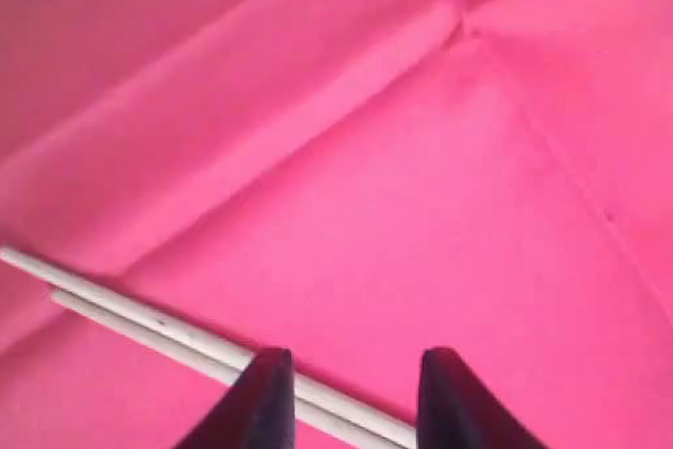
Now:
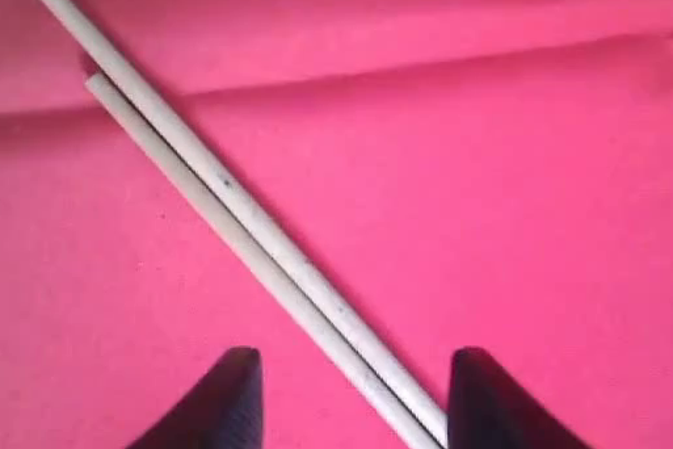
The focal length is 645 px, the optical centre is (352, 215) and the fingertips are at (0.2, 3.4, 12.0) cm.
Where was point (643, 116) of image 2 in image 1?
[459, 122]
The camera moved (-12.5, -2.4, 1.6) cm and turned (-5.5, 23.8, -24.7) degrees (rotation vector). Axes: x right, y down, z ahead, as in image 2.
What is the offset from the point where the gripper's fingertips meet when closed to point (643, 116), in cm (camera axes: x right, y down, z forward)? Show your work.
In image 1: (459, 122)
Lens distortion: small
With the camera's turn undone = (459, 122) rotated by (5.5, -23.8, 24.7) degrees = (239, 55)
Shift in x = 239 − 643 = -404 px
Pixels from centre = 239 − 352 = -113 px
Depth = (focal length × move right − pixels from centre × move ahead) ÷ shift = (645 × (-12.5) − (-113) × 1.6) ÷ (-404) = (-8062.5 − (-180.8)) ÷ (-404) = -7881.7 ÷ (-404) = 19.5 cm
Right of the camera = (x − centre x) × depth ÷ focal length = (643 − 352) × 19.5 ÷ 645 = 8.8 cm
Down from the camera = (y − centre y) × depth ÷ focal length = (116 − 215) × 19.5 ÷ 645 = -3.0 cm
From the fingertips = (right, down, depth) − fingertips = (8.8, -3.0, 19.5) − (0.2, 3.4, 12.0) = (8.6, -6.4, 7.5) cm
Is that point where the fingertips would close? no
